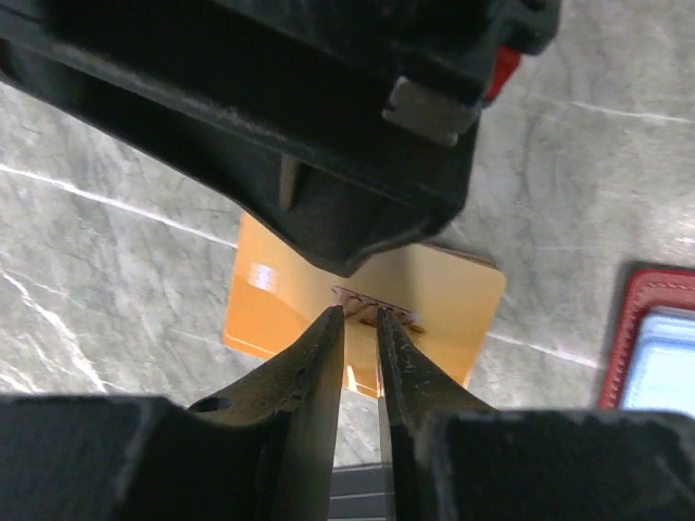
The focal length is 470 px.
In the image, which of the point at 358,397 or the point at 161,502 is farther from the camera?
the point at 358,397

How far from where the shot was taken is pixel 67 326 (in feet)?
0.673

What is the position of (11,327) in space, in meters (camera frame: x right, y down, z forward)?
(-0.148, 0.029, 0.215)

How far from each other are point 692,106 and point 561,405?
9.9 cm

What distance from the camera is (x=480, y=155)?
14.0 cm

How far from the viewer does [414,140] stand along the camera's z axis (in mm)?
62

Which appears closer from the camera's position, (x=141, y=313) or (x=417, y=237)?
(x=417, y=237)

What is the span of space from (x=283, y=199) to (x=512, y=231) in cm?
7.8

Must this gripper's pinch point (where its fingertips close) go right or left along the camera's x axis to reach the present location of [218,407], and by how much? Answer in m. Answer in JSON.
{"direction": "left", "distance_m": 0.024}

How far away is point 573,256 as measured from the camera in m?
0.140

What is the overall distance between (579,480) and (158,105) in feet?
0.278

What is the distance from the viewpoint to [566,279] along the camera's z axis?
142mm

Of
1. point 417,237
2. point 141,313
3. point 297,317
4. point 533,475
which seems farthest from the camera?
point 141,313

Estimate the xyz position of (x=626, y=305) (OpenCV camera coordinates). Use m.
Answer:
(0.084, 0.014, 0.135)

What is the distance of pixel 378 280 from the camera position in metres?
0.150

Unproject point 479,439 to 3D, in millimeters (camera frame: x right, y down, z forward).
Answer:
(9, 12, 32)

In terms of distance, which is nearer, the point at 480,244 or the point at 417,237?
the point at 417,237

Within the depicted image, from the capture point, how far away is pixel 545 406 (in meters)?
0.154

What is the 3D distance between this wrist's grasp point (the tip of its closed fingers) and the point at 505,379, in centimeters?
5.5

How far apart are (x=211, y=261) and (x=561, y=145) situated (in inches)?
4.95

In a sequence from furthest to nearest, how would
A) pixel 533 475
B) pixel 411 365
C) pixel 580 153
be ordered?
pixel 580 153 → pixel 411 365 → pixel 533 475

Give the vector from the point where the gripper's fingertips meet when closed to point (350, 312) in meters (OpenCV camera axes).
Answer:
(-0.003, -0.001, 0.006)

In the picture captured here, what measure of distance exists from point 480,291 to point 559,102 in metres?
0.060

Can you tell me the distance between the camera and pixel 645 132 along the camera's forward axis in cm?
12.6

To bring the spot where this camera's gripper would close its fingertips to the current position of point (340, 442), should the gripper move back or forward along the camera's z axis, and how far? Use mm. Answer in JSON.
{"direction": "forward", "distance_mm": 32}

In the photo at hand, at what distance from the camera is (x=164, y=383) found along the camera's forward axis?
0.198 m
